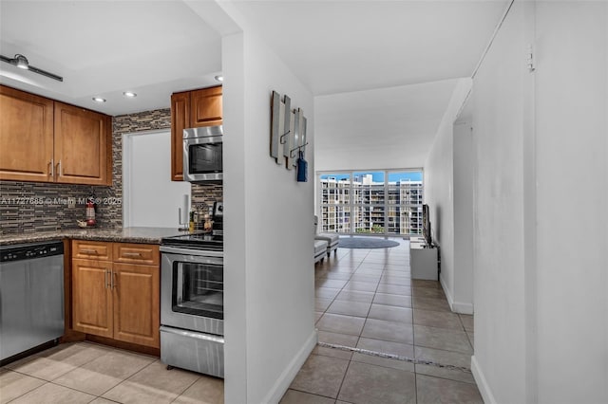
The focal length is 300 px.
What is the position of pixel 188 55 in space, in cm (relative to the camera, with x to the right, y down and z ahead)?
(-85, -108, 225)

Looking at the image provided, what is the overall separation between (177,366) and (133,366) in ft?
1.23

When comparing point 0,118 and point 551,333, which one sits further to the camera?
point 0,118

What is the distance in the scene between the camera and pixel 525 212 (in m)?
1.26

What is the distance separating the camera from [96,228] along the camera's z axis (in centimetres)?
338

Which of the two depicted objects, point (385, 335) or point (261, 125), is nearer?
point (261, 125)

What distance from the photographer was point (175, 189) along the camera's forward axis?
3217 mm

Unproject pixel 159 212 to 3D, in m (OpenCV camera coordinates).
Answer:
(-1.57, 0.12, 3.30)

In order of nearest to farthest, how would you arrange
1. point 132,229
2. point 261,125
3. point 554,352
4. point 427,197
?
point 554,352 → point 261,125 → point 132,229 → point 427,197

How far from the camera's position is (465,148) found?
11.1ft

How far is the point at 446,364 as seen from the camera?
2.30m

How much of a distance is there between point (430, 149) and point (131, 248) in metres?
6.15

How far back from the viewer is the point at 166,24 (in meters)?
1.91

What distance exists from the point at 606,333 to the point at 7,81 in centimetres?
385

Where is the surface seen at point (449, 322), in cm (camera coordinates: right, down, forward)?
(147, 123, 308)

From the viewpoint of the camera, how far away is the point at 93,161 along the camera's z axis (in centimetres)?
325

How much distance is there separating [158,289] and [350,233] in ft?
29.8

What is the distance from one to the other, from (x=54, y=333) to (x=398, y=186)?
31.9ft

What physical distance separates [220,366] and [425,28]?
95.7 inches

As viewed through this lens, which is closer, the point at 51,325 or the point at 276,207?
the point at 276,207

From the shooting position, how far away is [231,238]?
1604 millimetres

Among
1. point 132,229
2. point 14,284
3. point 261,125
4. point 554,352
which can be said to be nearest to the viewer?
point 554,352

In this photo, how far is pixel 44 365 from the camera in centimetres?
231
